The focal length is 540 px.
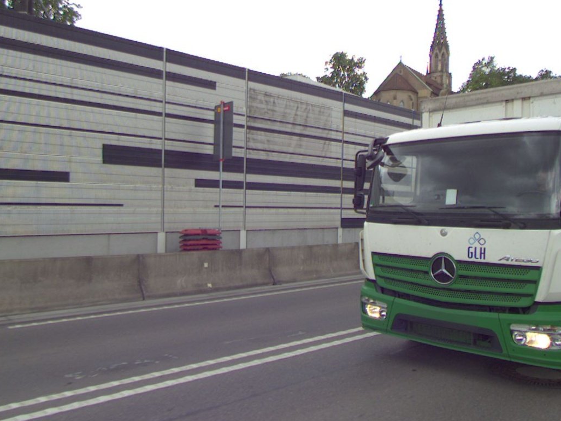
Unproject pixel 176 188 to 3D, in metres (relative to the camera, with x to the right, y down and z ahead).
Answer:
(-2.39, -0.48, 12.34)

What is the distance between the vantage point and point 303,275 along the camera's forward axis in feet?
43.5

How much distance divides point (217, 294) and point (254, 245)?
3.54 meters

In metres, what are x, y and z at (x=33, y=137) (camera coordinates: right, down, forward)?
(-4.68, -1.32, 9.98)

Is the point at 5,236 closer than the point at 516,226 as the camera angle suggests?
No

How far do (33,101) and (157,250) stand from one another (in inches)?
158

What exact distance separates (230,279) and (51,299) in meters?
3.93

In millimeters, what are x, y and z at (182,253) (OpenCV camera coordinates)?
(-2005, 856, 10916)

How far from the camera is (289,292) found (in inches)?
433

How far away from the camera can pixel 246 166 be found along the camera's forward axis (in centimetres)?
1392

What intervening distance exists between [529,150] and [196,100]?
8041 millimetres

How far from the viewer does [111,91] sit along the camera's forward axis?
1113cm

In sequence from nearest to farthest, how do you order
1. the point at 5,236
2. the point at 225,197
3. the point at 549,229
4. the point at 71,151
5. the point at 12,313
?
1. the point at 549,229
2. the point at 12,313
3. the point at 5,236
4. the point at 71,151
5. the point at 225,197

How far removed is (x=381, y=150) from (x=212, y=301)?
16.2ft

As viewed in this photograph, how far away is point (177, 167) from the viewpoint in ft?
40.4

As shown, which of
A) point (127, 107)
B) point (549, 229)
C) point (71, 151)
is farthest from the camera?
point (127, 107)

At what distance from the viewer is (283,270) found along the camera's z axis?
12898mm

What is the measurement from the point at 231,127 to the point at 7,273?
262 inches

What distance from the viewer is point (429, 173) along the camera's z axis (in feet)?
23.5

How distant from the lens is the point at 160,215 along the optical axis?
475 inches

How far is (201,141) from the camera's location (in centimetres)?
1281

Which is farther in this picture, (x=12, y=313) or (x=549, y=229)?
(x=12, y=313)
